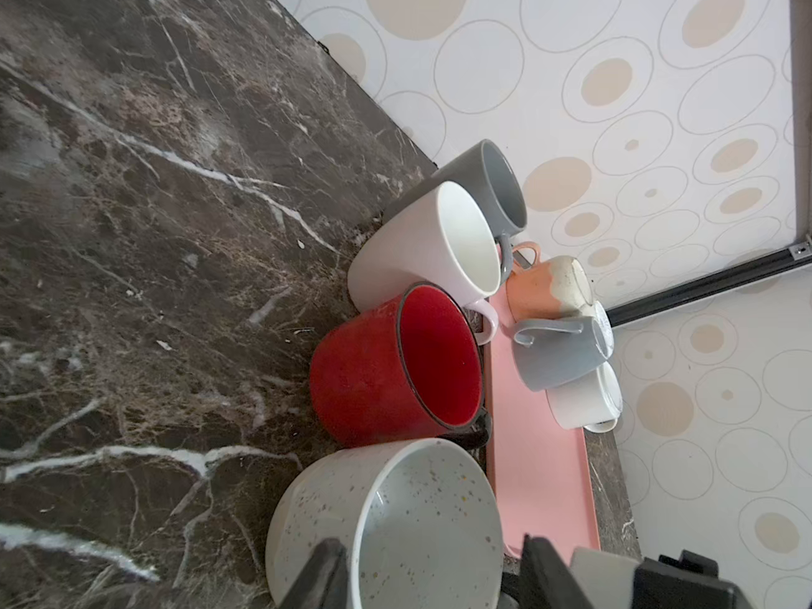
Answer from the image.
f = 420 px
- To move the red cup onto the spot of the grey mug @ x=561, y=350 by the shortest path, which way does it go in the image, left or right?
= right
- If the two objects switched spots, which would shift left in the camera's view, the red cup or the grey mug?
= the grey mug
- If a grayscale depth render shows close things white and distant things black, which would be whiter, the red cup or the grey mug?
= the red cup
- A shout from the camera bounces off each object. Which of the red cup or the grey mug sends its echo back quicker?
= the red cup
